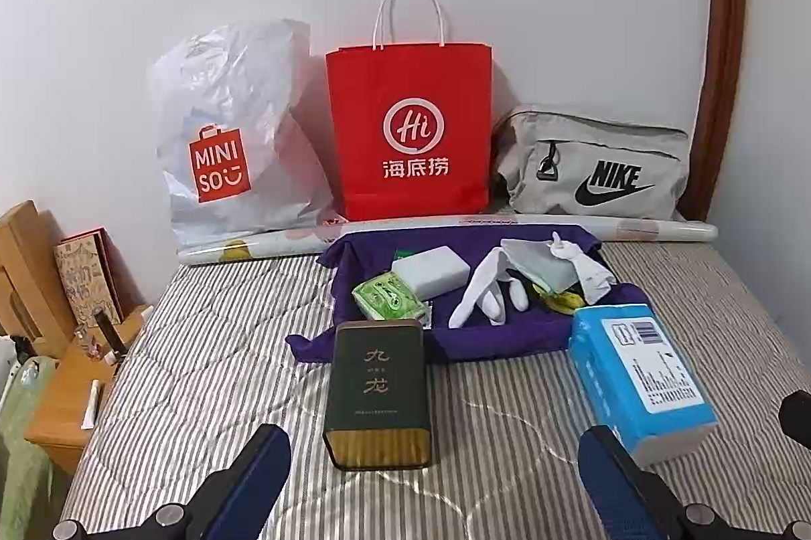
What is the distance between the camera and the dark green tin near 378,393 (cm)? 30.7 cm
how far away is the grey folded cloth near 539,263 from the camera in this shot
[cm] 44.2 cm
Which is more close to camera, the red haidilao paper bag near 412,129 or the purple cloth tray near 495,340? The purple cloth tray
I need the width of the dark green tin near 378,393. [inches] 3.1 in
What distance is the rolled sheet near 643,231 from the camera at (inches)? 23.2 in
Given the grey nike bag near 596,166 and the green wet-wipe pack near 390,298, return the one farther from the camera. The grey nike bag
